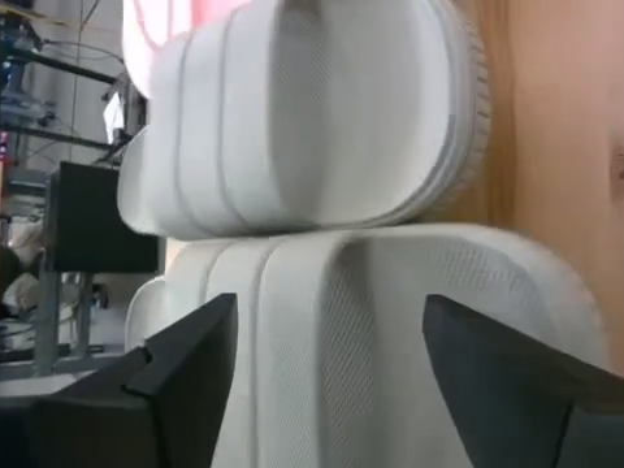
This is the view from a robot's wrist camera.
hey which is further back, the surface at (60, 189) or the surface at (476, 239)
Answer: surface at (60, 189)
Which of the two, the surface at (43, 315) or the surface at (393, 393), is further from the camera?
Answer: surface at (43, 315)
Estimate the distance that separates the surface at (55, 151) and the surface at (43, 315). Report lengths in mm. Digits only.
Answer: 1425
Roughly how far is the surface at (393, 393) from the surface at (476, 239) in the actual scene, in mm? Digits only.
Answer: 51
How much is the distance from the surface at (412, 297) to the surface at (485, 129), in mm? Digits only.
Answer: 53
